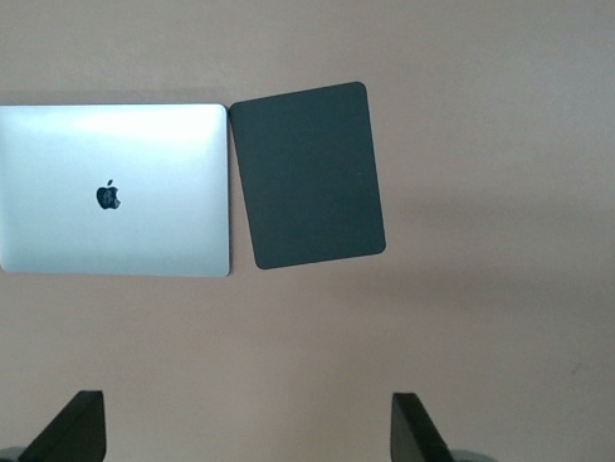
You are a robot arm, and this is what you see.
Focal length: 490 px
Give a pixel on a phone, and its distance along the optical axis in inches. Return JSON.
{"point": null, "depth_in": null}
At which pixel can you see the laptop, and how far away, in inches? Return JSON.
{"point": [105, 190], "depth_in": 23.1}
From the viewpoint of this shot, is the point at (235, 433) under 15in away? Return JSON.
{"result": false}
